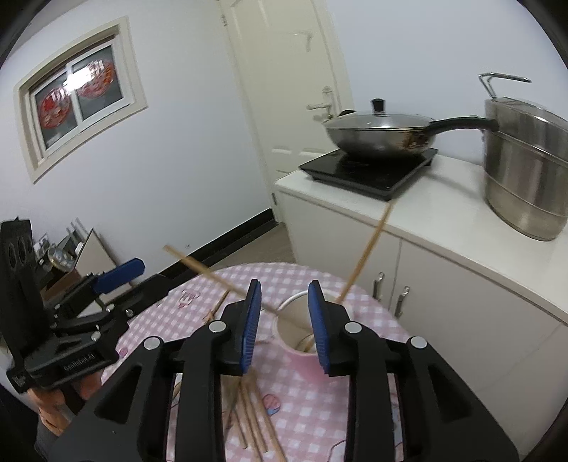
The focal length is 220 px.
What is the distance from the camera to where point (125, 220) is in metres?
1.26

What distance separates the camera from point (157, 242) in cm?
146.1

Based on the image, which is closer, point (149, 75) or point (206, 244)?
point (149, 75)

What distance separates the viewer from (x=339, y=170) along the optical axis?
502 mm

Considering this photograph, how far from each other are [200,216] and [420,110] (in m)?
1.54

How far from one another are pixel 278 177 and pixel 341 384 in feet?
4.87

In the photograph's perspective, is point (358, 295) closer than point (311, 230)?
Yes

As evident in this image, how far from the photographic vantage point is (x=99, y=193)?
3.584 feet

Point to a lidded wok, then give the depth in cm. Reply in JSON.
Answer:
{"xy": [380, 133], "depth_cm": 39.9}

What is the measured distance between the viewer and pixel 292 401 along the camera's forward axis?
217 mm

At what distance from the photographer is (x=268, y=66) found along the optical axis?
3.288 ft

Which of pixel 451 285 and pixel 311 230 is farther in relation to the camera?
pixel 311 230

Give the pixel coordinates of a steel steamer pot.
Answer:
(525, 171)

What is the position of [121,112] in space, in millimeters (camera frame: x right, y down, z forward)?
(-1063, -783, 991)

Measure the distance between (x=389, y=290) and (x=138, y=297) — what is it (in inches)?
18.51

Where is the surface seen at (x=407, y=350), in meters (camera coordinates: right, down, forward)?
(0.046, 0.044, 0.063)

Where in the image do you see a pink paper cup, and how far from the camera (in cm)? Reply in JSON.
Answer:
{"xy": [300, 355], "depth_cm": 17.6}

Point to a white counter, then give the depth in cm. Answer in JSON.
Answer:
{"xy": [444, 227], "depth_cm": 31.0}

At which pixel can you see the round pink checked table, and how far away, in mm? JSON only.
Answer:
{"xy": [320, 409], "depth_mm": 200}

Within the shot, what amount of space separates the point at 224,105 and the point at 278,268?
1.43 m

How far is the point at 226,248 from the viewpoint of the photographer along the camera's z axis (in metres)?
1.77

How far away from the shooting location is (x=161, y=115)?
1.16m
